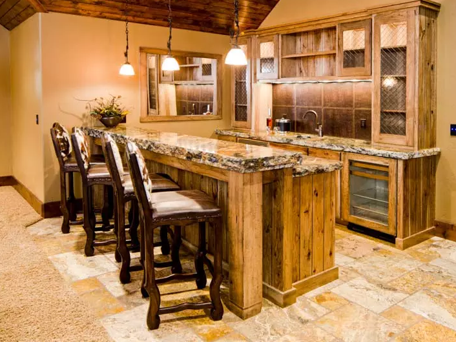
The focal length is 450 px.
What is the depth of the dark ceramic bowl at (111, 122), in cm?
512.5
